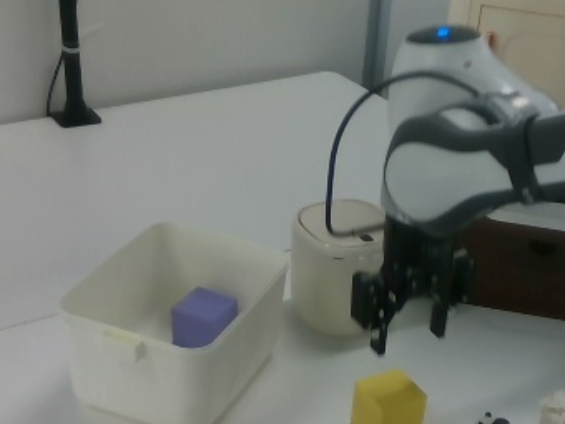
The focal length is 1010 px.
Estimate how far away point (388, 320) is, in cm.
105.8
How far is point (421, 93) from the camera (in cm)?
90.0
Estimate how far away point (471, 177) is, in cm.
79.0
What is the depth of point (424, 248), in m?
0.997
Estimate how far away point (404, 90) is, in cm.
90.9
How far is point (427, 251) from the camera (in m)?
0.999
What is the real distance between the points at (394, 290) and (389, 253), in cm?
4.3
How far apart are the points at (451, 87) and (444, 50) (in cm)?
3.3
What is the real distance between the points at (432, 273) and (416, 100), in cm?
20.8
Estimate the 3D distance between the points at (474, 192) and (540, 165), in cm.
6.5
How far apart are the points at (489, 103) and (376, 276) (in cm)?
24.2
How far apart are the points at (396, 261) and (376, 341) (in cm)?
10.3
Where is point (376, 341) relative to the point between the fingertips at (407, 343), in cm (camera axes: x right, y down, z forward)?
-3.5, -0.3, -3.6
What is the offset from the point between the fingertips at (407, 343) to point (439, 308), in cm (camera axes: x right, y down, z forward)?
3.4, -3.8, -0.5
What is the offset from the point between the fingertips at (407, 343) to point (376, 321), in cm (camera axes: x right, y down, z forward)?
-3.6, -2.4, -5.3
